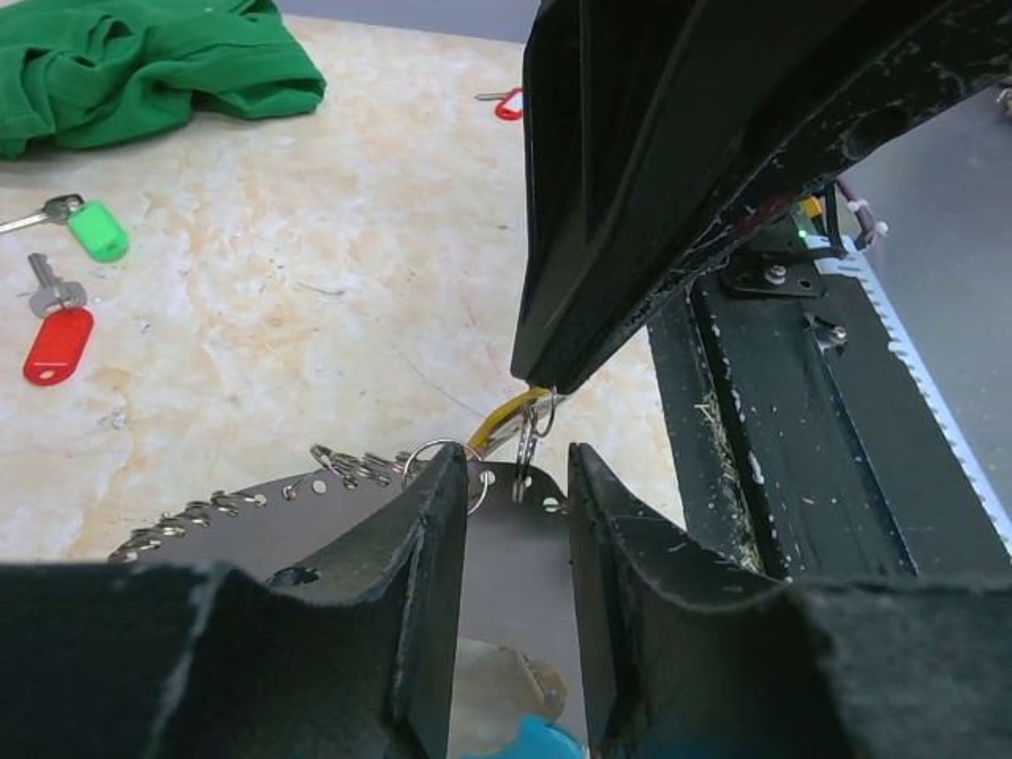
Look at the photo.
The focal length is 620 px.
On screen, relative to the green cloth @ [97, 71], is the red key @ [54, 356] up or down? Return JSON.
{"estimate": "down"}
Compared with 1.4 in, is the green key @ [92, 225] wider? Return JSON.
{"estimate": false}
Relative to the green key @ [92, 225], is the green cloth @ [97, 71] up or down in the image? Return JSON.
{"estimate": "up"}
